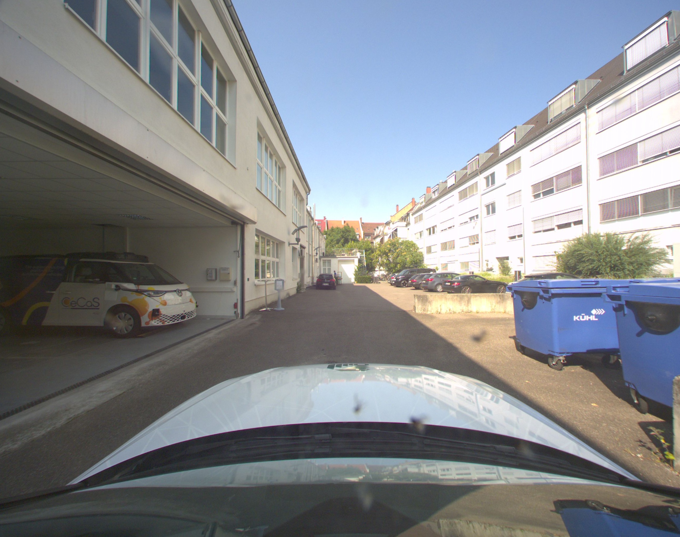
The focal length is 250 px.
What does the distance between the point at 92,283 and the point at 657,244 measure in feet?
80.0

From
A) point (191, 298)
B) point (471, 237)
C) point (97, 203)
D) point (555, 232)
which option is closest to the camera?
point (97, 203)

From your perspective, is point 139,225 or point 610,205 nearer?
point 139,225

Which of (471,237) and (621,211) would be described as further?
(471,237)

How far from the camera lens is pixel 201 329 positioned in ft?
27.2

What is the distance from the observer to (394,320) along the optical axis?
777cm

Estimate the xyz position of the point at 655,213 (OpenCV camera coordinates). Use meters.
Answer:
(17.23, -2.93, 14.09)

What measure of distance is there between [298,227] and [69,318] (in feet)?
43.2

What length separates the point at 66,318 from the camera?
5.89 m

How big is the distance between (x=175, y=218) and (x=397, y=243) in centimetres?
3972

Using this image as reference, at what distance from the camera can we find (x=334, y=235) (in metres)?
68.2

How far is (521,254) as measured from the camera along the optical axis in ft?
76.3

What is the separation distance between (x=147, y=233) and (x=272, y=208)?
16.2 feet

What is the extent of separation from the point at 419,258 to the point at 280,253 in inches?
1245

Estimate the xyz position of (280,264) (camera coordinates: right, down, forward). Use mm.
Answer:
(-3633, -123, 14383)

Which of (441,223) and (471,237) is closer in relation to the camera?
(471,237)

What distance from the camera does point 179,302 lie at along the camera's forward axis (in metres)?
6.76

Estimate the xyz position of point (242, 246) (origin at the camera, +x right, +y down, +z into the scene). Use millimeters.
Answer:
(-3461, -682, 8631)

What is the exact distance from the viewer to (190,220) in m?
7.74

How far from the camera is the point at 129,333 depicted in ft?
19.2

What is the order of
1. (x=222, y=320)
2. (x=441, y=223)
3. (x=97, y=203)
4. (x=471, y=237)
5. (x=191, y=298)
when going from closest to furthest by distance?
(x=97, y=203), (x=191, y=298), (x=222, y=320), (x=471, y=237), (x=441, y=223)

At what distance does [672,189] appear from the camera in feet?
44.1

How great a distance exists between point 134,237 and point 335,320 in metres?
7.25
